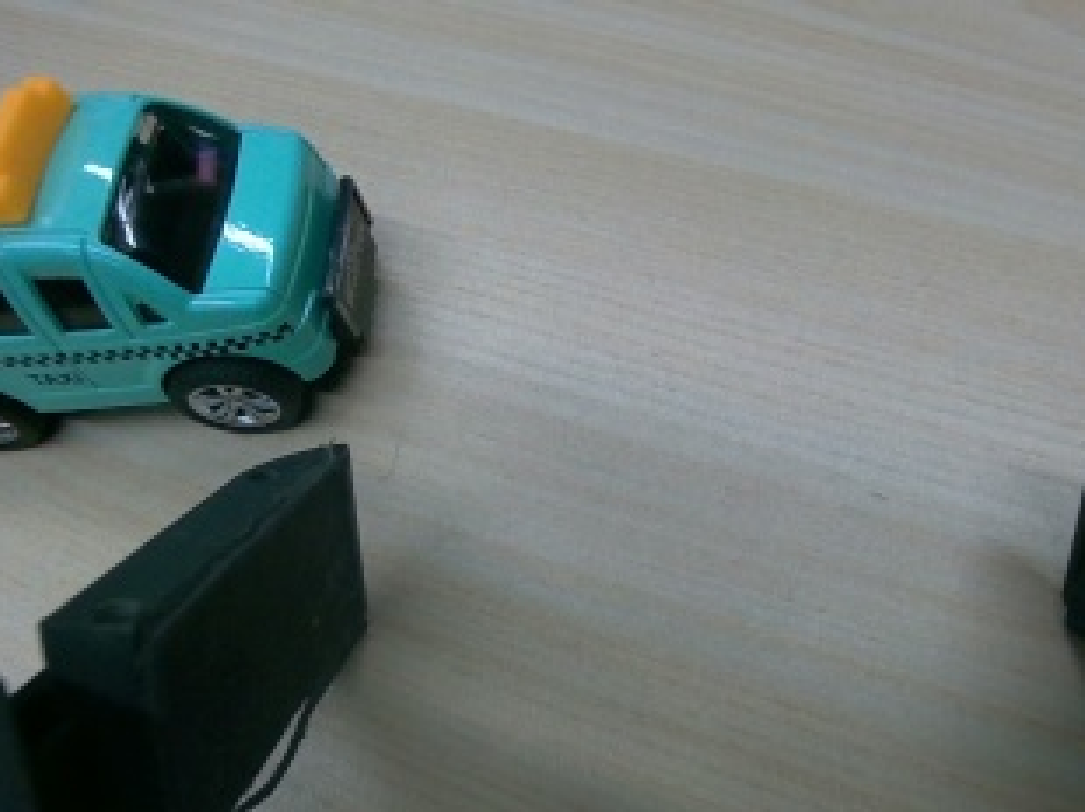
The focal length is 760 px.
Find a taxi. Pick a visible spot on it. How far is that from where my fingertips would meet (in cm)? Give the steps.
Where the fingertips would meet: pixel (702, 463), depth ≈ 11.2 cm
Taxi: pixel (127, 264), depth ≈ 8.6 cm
Ahead = object depth - fingertip depth = 8.6 - 11.2 = -2.6 cm
Right of the fingertips ≈ -6.7 cm
Down from the fingertips ≈ -2.4 cm
Distance = √(ahead² + right² + down²) = √((-2.6)² + (-6.7)² + (-2.4)²) = 7.6 cm
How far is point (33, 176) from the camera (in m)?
0.09
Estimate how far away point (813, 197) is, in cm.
13.0
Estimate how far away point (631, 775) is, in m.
0.09
